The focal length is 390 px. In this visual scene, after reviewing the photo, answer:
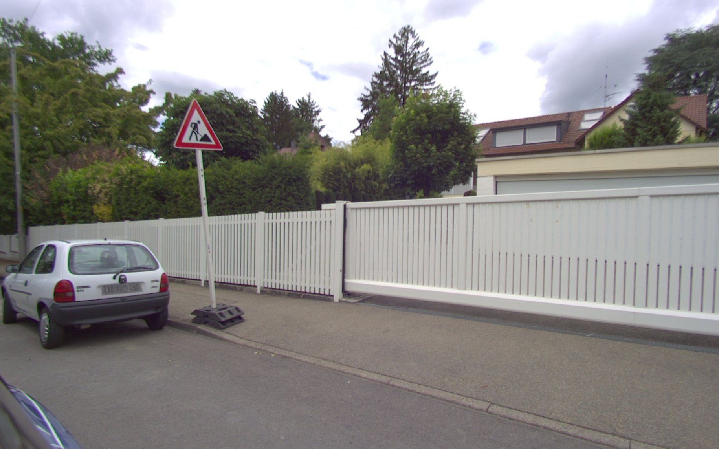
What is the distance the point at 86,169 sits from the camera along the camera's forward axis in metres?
15.1

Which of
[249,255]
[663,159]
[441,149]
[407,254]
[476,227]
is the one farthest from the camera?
[441,149]

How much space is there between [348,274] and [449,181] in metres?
8.53

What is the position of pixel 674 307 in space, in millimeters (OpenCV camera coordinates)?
(3425, 883, 4287)

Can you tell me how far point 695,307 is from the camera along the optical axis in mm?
4160

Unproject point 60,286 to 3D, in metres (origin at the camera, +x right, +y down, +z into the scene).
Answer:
(-3.91, 0.79, 5.10)

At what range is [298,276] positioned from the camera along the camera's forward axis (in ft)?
24.6

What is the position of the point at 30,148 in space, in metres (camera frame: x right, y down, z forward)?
(-16.57, -3.73, 19.66)

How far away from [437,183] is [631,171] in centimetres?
623

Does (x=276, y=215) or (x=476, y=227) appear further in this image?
(x=276, y=215)

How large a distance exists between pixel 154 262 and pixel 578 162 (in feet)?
32.7

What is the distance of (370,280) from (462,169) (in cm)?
997

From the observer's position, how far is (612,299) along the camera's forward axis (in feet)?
15.1

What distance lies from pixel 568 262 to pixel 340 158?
31884 millimetres

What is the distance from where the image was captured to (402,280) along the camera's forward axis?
6.29 m

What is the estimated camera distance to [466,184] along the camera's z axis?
1599 centimetres

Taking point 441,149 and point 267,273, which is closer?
point 267,273

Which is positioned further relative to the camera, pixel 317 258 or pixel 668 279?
pixel 317 258

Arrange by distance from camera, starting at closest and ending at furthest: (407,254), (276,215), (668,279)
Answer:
(668,279) → (407,254) → (276,215)

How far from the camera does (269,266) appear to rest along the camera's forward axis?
7981 millimetres

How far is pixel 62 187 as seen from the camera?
1521 cm

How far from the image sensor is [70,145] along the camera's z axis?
19.6m

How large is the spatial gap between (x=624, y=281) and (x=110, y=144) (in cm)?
2380
